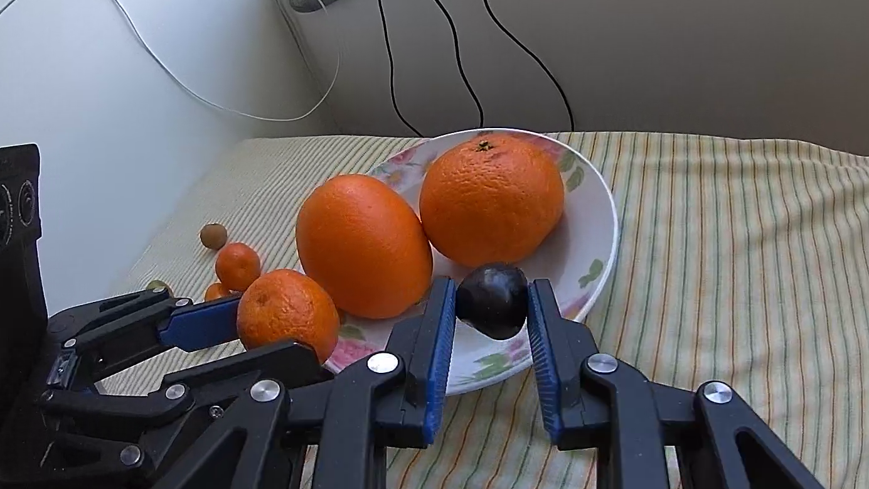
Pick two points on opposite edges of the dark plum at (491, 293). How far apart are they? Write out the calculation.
True size ≈ 2.3 cm
Opposite edges: (491, 265), (491, 339)
Size in pixels = 339 − 265 = 74 px
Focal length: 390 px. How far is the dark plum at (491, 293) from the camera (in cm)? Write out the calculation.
Depth = focal length × true size ÷ size in pixels = 390 × 2.3 ÷ 74 = 12.1 cm
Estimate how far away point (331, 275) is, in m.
0.164
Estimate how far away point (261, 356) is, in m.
0.091
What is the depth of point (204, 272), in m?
0.276
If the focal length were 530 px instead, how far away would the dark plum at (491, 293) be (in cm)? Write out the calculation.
Depth = focal length × true size ÷ size in pixels = 530 × 2.3 ÷ 74 = 16.5 cm
